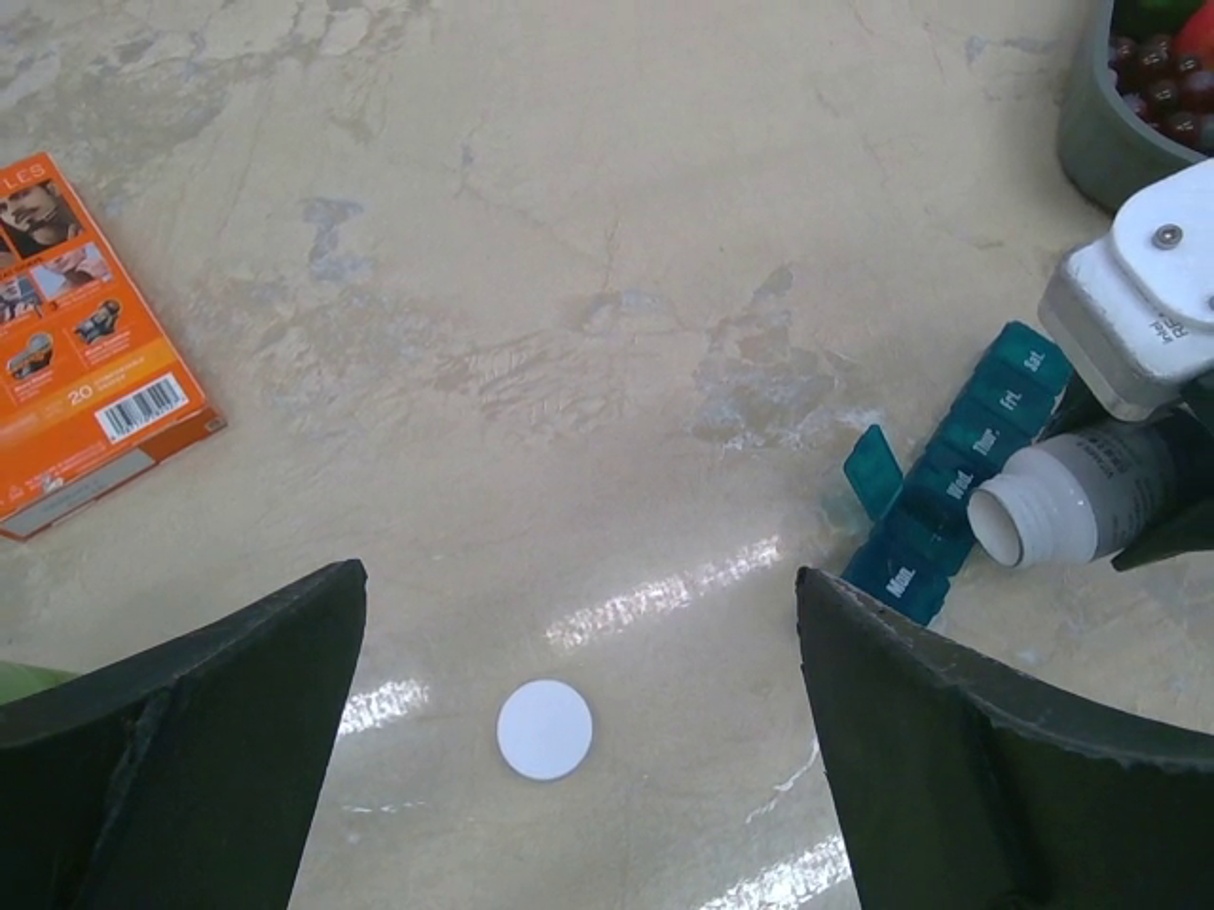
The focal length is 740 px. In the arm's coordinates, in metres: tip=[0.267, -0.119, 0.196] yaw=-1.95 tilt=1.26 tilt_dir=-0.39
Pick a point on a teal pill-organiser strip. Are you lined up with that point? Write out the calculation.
Teal pill-organiser strip: pixel (920, 541)
Going straight down, the gripper lands at: (577, 689)
Gap right in the image ~ 0.152 m
Gap up in the image ~ 0.063 m
Image right, in the arm's axes = (cos(yaw), sin(yaw)) = (cos(-1.95), sin(-1.95)) = (-0.370, -0.929)
Image up, in the arm's axes = (-sin(yaw), cos(yaw)) = (0.929, -0.370)
Move = gap right * image right + gap up * image up = 0.152 * (-0.370, -0.929) + 0.063 * (0.929, -0.370) = (0.002, -0.165) m
New position = tip + move = (0.267, -0.119) + (0.002, -0.165) = (0.269, -0.284) m
Distance to move = sqrt(0.002**2 + (-0.165)**2) = 0.165 m
Lined up (within 0.02 m)? 0.165 >= 0.02, so no
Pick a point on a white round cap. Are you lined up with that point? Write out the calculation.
White round cap: pixel (545, 725)
Going straight down, the gripper lands at: (577, 689)
Gap right in the image ~ -0.013 m
Gap up in the image ~ -0.014 m
Image right, in the arm's axes = (cos(yaw), sin(yaw)) = (cos(-1.95), sin(-1.95)) = (-0.370, -0.929)
Image up, in the arm's axes = (-sin(yaw), cos(yaw)) = (0.929, -0.370)
Move = gap right * image right + gap up * image up = -0.013 * (-0.370, -0.929) + (-0.014) * (0.929, -0.370) = (-0.008, 0.017) m
New position = tip + move = (0.267, -0.119) + (-0.008, 0.017) = (0.259, -0.102) m
Distance to move = sqrt((-0.008)**2 + 0.017**2) = 0.019 m
Lined up (within 0.02 m)? 0.019 < 0.02, so yes
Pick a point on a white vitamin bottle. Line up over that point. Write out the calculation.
White vitamin bottle: pixel (1072, 497)
Going straight down, the gripper lands at: (577, 689)
Gap right in the image ~ 0.181 m
Gap up in the image ~ 0.059 m
Image right, in the arm's axes = (cos(yaw), sin(yaw)) = (cos(-1.95), sin(-1.95)) = (-0.370, -0.929)
Image up, in the arm's axes = (-sin(yaw), cos(yaw)) = (0.929, -0.370)
Move = gap right * image right + gap up * image up = 0.181 * (-0.370, -0.929) + 0.059 * (0.929, -0.370) = (-0.012, -0.190) m
New position = tip + move = (0.267, -0.119) + (-0.012, -0.190) = (0.255, -0.309) m
Distance to move = sqrt((-0.012)**2 + (-0.190)**2) = 0.190 m
Lined up before the move (within 0.02 m)? 0.190 >= 0.02, so no
